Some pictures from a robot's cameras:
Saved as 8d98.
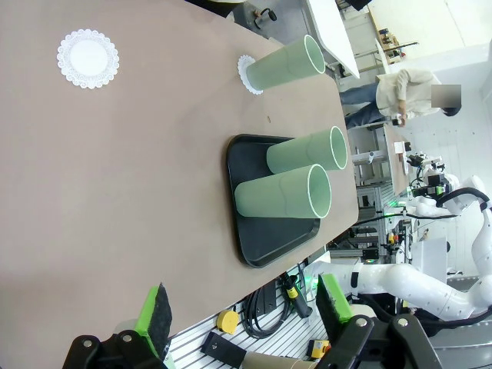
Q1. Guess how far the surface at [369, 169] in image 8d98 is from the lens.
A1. 4.238 m.

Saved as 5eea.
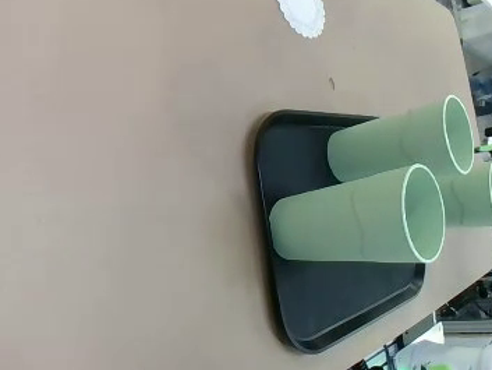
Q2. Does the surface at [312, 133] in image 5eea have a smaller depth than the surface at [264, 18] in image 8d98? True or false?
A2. True.

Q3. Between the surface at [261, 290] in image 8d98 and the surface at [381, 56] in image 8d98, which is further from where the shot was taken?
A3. The surface at [381, 56] in image 8d98.

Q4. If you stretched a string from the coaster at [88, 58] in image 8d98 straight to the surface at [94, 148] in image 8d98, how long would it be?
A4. 0.130 m.

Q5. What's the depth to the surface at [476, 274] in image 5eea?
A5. 0.917 m.

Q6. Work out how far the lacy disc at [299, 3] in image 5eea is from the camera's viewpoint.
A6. 0.605 m.

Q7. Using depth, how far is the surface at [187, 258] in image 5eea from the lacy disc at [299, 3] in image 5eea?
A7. 0.358 m.

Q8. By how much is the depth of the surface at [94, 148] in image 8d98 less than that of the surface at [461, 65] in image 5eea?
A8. 0.705 m.

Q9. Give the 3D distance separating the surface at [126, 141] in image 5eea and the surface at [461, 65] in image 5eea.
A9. 0.875 m.

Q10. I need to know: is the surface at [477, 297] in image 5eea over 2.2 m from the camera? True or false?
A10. True.

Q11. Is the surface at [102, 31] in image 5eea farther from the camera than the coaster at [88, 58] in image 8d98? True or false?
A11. True.

